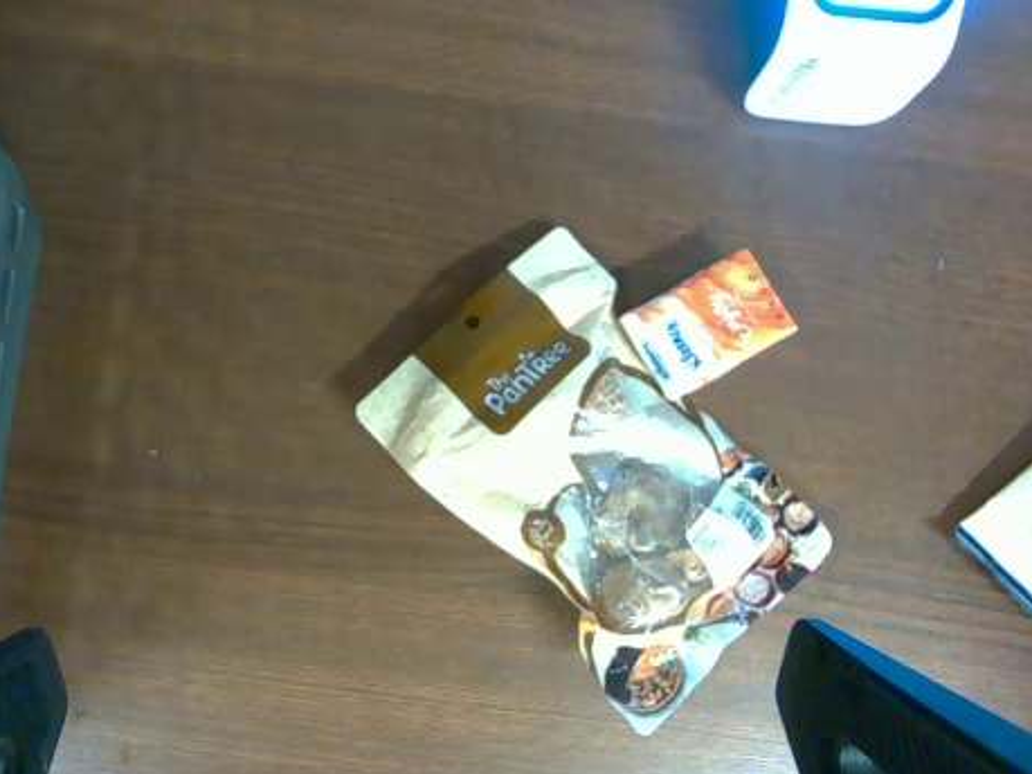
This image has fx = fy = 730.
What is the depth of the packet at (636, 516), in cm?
37.7
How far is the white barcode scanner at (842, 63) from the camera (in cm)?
36.9
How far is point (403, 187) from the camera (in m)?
0.412
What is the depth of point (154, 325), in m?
0.399
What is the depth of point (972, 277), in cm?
42.0
